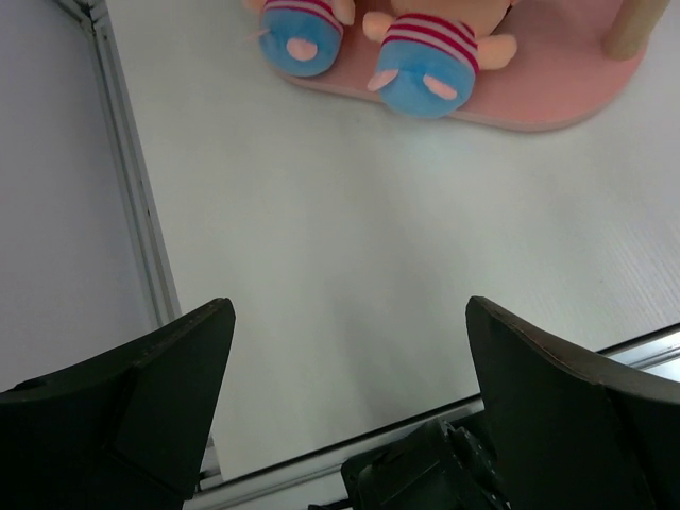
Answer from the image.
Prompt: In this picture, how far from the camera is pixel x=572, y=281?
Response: roughly 36.3 cm

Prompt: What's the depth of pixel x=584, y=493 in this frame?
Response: roughly 7.6 cm

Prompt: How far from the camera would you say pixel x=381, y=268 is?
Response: roughly 41.4 cm

